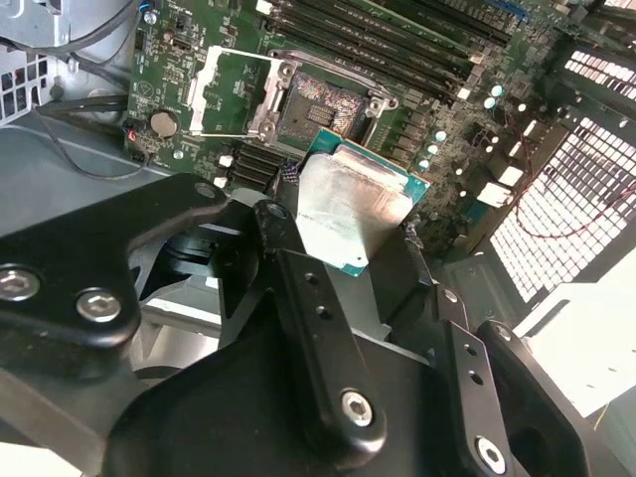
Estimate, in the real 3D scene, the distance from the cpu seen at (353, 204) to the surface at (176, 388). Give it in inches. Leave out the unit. 3.9
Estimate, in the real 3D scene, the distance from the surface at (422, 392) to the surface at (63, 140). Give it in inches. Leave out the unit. 13.4
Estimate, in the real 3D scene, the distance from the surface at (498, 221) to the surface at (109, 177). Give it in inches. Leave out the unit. 12.1
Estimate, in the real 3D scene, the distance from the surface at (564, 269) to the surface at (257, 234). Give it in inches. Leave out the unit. 8.6
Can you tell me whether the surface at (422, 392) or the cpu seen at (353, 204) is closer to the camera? surface at (422, 392)
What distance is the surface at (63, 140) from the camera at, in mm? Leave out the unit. 313
